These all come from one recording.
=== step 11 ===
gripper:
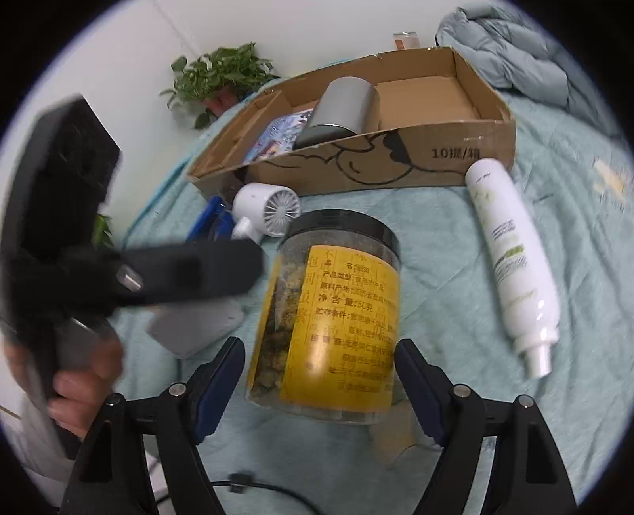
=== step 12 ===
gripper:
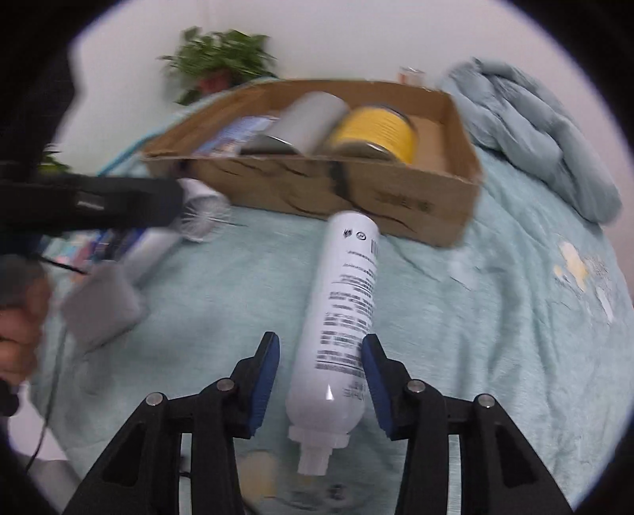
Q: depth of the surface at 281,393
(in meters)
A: 0.137
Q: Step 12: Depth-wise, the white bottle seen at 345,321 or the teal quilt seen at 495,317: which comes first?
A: white bottle
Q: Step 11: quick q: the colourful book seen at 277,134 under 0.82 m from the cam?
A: Yes.
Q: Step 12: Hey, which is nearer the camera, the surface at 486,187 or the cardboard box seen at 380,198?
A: cardboard box seen at 380,198
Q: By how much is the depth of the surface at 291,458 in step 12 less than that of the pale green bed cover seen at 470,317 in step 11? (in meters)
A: 0.027
